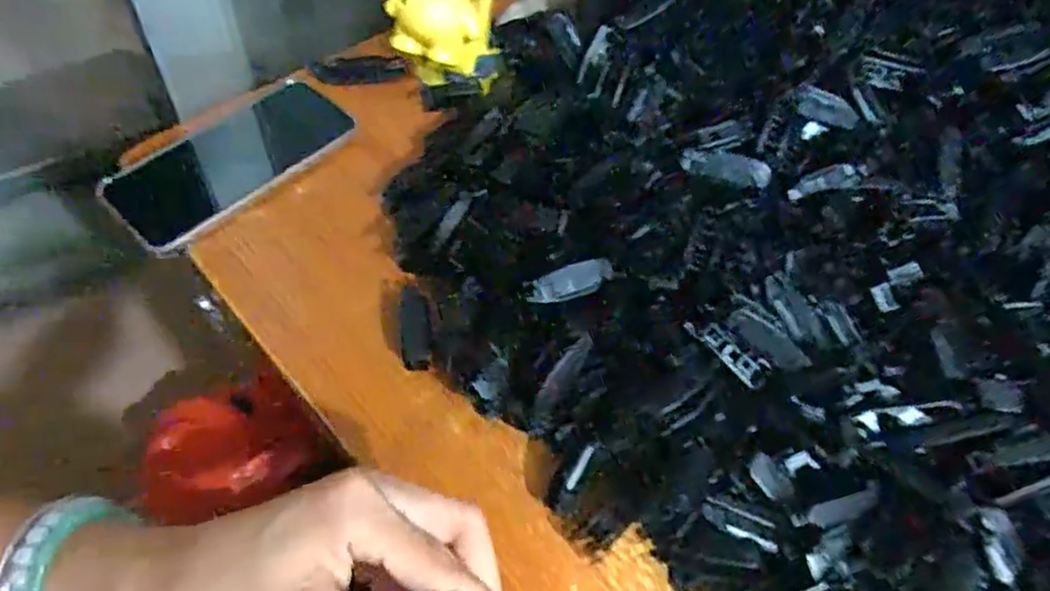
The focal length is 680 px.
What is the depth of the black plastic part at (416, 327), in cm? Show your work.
Edges: (412, 284), (416, 370)
Actual span ≈ 5.2 cm
Span in pixels = √((416 − 412)² + (370 − 284)²) = 86 px
Depth = focal length × actual span ÷ span in pixels = 680 × 5.2 ÷ 86 = 41.1 cm
